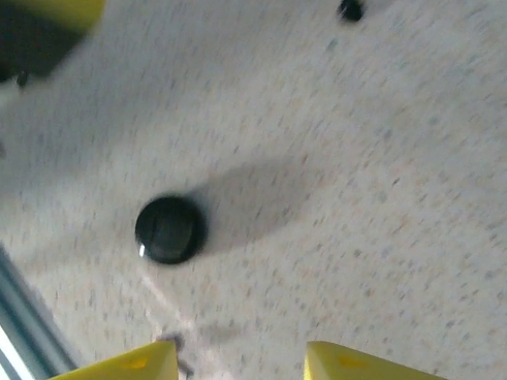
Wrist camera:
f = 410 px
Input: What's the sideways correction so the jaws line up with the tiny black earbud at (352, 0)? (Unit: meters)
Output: Maybe 0.074 m to the right.
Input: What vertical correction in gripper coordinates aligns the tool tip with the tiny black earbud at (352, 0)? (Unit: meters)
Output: Go 0.079 m up.
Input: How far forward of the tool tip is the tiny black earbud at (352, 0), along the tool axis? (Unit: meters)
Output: 0.222 m or so.
